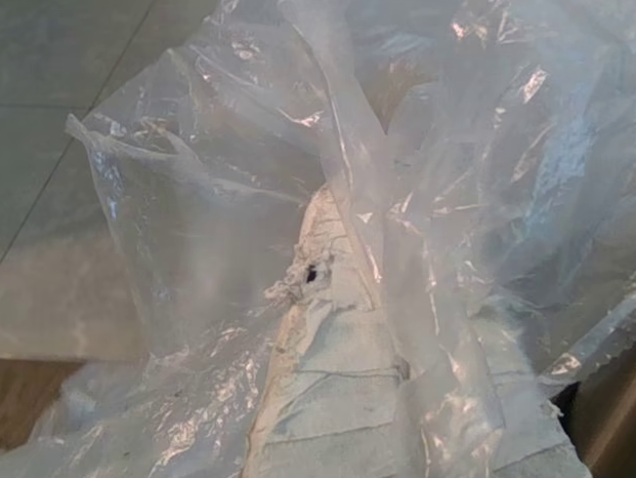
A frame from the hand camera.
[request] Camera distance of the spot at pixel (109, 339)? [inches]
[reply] 36.4 inches
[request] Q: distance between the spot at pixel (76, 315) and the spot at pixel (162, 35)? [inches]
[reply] 33.2 inches
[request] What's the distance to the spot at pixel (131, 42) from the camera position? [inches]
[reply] 60.7 inches
